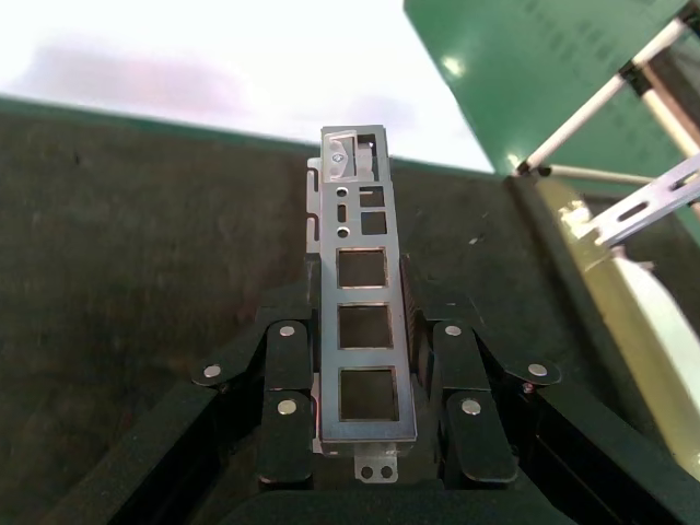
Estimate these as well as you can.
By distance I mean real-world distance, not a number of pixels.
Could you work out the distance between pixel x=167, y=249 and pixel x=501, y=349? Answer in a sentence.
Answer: Measured point to point, pixel x=167, y=249 and pixel x=501, y=349 are 15.2 cm apart.
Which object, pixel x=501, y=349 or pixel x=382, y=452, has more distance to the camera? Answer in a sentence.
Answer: Ranking pixel x=501, y=349 and pixel x=382, y=452 by depth, the farther comes out as pixel x=382, y=452.
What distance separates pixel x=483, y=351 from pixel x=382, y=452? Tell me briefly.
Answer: The 3D distance between pixel x=483, y=351 and pixel x=382, y=452 comes to 4.7 cm.
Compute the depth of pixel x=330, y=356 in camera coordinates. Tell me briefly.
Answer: The picture puts pixel x=330, y=356 at a depth of 14.5 cm.
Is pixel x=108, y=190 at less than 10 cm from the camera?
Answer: no
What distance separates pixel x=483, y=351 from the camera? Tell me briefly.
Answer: Pixel x=483, y=351 lies at roughly 11.7 cm from the camera.
